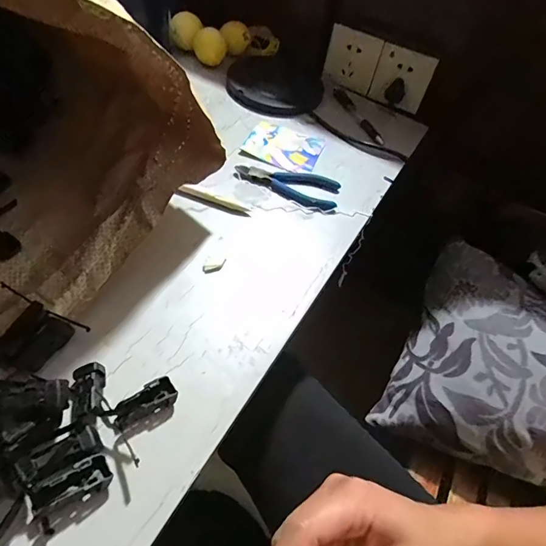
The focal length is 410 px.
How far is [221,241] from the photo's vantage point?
435 mm

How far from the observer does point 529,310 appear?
57.5 centimetres

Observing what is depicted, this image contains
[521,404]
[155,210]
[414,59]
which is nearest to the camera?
[155,210]

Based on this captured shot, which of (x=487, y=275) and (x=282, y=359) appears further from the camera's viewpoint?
(x=487, y=275)

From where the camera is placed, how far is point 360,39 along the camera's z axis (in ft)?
2.127

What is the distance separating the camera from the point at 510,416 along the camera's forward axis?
0.510m

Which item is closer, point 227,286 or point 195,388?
point 195,388

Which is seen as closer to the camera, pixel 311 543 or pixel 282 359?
pixel 311 543

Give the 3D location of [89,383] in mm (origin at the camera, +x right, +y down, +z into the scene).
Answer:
(-136, 82, 306)

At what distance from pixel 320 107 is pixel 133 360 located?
50.6cm

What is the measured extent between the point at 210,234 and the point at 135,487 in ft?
0.801

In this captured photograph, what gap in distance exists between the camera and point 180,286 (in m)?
0.396

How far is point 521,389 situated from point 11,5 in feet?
2.141

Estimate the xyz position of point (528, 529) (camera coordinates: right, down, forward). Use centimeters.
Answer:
(16.5, 16.6, 26.6)

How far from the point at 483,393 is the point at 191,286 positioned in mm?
393

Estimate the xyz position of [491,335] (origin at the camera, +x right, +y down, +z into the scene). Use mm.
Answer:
(292, 84, 550)

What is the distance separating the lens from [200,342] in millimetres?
362

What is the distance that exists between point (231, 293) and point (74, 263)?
0.142 m

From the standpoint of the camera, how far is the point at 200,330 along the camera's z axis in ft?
1.212

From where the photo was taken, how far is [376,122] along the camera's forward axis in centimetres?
61.9

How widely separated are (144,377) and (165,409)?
0.033 meters

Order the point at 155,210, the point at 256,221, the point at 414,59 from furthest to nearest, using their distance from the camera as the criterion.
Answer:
the point at 414,59 → the point at 256,221 → the point at 155,210

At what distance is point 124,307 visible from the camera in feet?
1.219
